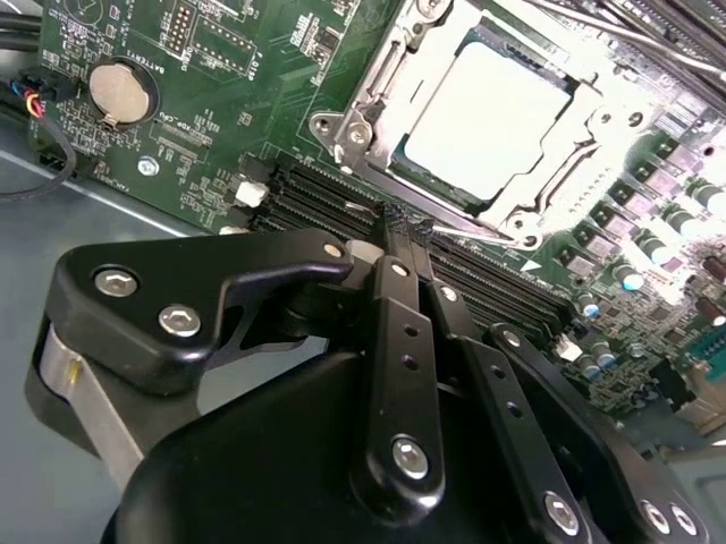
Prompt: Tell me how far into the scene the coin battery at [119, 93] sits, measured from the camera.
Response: The camera is separated from the coin battery at [119, 93] by 152 mm.

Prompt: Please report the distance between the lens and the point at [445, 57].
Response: The point at [445, 57] has a depth from the camera of 140 mm.

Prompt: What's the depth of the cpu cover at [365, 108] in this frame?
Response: The estimated depth of the cpu cover at [365, 108] from the camera is 152 mm.

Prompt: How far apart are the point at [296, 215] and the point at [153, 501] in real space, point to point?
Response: A string stretched from the point at [296, 215] to the point at [153, 501] would measure 135 mm.

